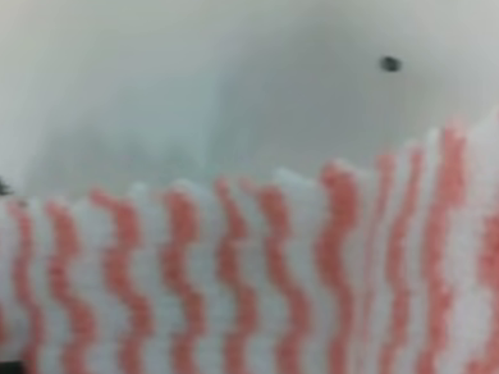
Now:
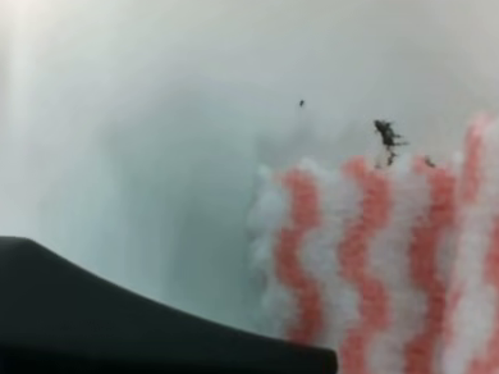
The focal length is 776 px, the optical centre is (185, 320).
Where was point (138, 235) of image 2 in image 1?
out of view
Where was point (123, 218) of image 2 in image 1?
out of view
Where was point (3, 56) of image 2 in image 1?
out of view
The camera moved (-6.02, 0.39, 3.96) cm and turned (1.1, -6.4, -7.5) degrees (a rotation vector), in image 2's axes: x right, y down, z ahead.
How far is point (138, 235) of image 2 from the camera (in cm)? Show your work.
In image 1: out of view, so can't triangulate
Depth by eye ~ 18.8 cm
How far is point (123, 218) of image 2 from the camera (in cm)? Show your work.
In image 1: out of view, so can't triangulate
Depth by eye ~ 18.9 cm
